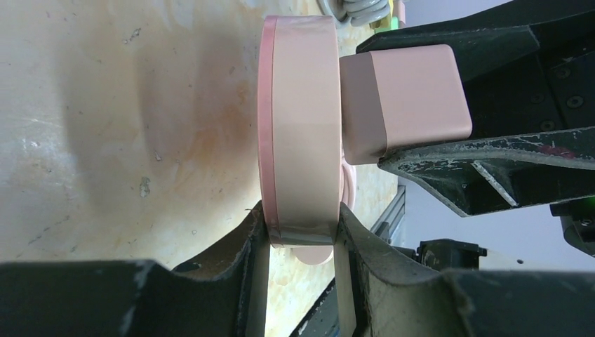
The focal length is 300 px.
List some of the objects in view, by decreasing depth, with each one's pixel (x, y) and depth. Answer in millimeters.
1. pink round object: [320, 255], 270 mm
2. pink round object: [264, 126], 99 mm

